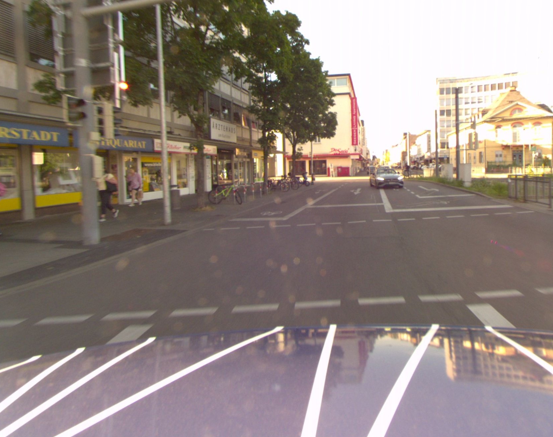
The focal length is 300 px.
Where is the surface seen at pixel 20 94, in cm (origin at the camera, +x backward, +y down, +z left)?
(-1074, -397, 783)

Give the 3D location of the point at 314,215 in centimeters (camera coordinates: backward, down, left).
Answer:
(-1100, -13, -148)

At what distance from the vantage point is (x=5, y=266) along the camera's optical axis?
6.84m

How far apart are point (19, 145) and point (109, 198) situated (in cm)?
247

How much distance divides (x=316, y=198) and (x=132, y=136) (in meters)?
9.17

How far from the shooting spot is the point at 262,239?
769cm

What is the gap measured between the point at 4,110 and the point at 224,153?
15.9 meters

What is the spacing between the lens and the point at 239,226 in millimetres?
9793

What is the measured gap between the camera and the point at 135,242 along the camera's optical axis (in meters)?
8.40

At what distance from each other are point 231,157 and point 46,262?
806 inches

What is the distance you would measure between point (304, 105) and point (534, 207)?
18773 mm

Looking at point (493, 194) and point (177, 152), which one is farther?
point (177, 152)

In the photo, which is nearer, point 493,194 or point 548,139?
point 493,194

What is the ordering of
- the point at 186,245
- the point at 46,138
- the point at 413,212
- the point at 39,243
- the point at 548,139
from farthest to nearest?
1. the point at 548,139
2. the point at 46,138
3. the point at 413,212
4. the point at 39,243
5. the point at 186,245

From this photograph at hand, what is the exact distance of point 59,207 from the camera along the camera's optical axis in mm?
12284

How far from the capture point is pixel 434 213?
866cm

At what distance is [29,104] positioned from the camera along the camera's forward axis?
11007mm

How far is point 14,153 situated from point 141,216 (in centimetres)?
392

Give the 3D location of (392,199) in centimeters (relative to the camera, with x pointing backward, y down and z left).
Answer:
(-1275, -82, -523)

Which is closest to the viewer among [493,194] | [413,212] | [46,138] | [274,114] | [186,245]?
[186,245]

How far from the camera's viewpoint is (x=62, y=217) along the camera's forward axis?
12.3 m

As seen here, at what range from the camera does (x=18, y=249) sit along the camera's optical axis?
811 cm

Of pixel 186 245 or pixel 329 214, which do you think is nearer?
pixel 186 245
